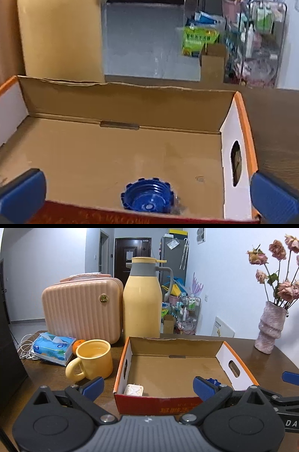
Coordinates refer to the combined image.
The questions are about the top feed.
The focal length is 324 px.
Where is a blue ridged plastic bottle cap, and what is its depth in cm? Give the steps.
Pixel: (146, 198)
Edge pixels: (121, 193), (175, 197)
Size in pixels = sqrt((175 - 121)^2 + (197 - 193)^2) = 54 px
Physical size: about 5.6 cm
Depth = focal length * physical size / size in pixels = 324 * 5.6 / 54 = 33.6 cm
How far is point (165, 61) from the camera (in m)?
2.86
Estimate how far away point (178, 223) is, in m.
0.24
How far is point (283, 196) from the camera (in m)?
0.10
